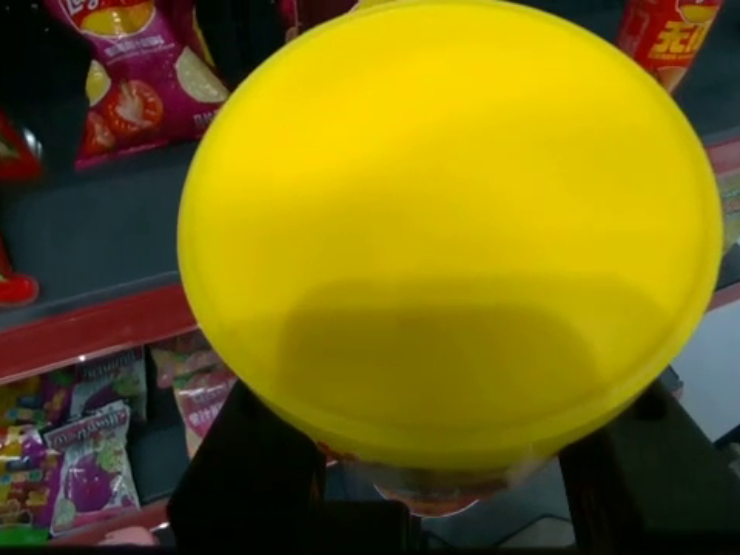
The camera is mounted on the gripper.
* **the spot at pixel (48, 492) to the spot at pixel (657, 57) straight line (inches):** 33.2
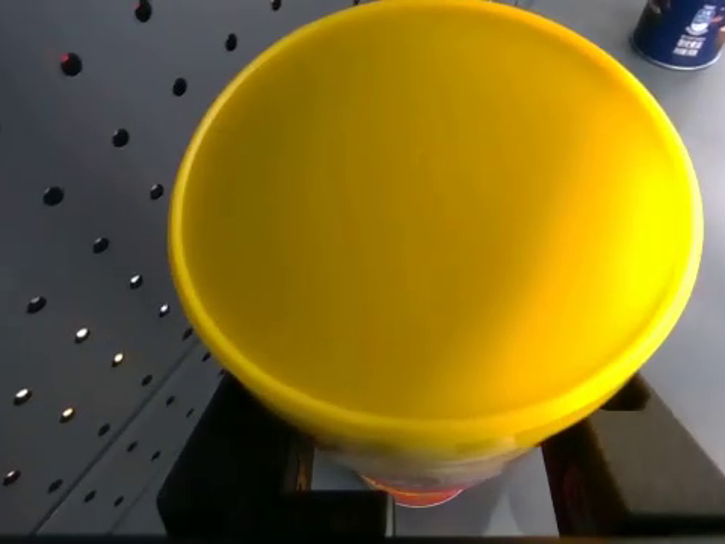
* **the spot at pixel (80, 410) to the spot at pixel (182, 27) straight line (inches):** 5.6
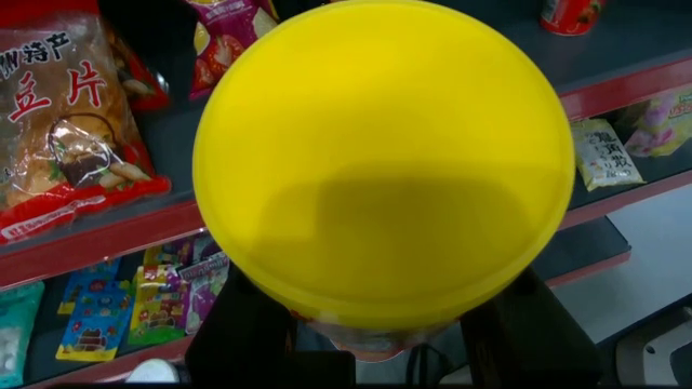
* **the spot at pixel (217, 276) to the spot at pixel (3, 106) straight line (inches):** 18.1
